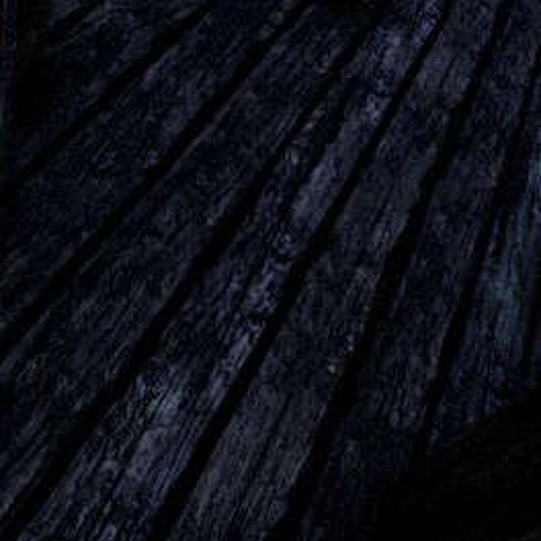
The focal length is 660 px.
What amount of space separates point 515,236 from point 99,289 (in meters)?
1.53

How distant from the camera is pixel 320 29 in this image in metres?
2.71

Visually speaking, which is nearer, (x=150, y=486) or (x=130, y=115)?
(x=150, y=486)

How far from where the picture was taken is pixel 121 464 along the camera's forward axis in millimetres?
1379

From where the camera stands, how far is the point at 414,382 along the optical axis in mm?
1823

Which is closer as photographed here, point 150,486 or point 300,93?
point 150,486

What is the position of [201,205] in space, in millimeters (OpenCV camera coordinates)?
(-195, -169, 1925)

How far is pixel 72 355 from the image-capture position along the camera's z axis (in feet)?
4.90

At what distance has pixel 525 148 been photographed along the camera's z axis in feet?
9.16

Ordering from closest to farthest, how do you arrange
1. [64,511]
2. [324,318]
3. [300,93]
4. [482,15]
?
[64,511] → [324,318] → [300,93] → [482,15]

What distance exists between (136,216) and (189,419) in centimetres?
60

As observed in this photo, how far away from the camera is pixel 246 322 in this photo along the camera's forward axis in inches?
68.2

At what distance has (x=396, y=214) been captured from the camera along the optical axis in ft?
7.32

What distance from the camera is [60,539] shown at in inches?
48.8

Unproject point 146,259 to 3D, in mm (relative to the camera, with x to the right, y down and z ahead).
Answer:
(-322, -17, 1738)

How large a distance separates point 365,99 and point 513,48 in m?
1.14

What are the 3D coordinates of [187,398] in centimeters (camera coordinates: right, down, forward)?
(-20, 31, 153)

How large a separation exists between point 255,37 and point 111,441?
165 cm

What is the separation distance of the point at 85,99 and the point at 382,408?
4.03 feet

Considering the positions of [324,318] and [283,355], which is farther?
[324,318]

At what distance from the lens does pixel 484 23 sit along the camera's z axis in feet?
10.8

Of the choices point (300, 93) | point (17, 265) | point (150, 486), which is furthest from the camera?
point (300, 93)

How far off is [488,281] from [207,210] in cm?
97
